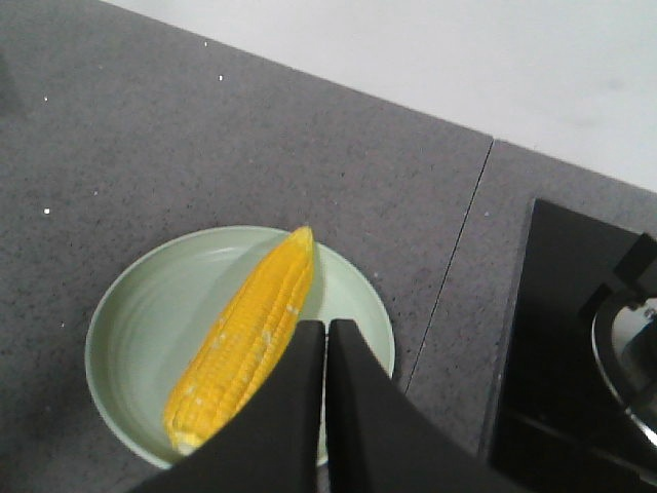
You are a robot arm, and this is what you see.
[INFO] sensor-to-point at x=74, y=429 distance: 29.5 cm
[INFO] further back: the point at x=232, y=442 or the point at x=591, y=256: The point at x=591, y=256
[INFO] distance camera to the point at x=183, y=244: 37.9 cm
